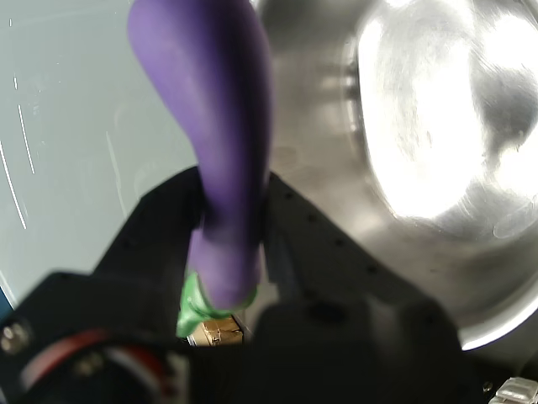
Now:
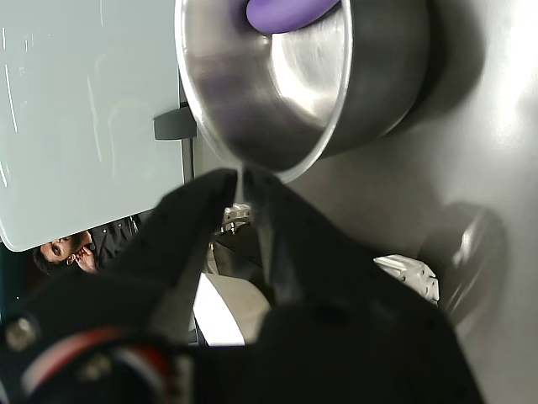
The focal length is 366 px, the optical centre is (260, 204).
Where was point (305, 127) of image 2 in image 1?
[411, 233]
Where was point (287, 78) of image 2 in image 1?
[382, 166]
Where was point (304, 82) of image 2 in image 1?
[406, 172]
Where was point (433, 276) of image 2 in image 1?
out of view
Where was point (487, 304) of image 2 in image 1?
out of view
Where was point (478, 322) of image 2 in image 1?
out of view
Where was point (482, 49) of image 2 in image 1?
out of view
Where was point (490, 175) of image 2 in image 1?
out of view
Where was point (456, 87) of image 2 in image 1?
out of view
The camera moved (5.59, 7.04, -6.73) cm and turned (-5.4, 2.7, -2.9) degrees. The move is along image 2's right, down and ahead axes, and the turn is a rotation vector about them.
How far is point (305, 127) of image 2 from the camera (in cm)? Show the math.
Same point in image 1: (411, 233)
Lens distortion: too large to triangulate
Depth ≈ 31.0 cm
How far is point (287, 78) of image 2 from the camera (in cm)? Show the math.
Same point in image 1: (382, 166)
Lens distortion: too large to triangulate
Depth ≈ 32.7 cm
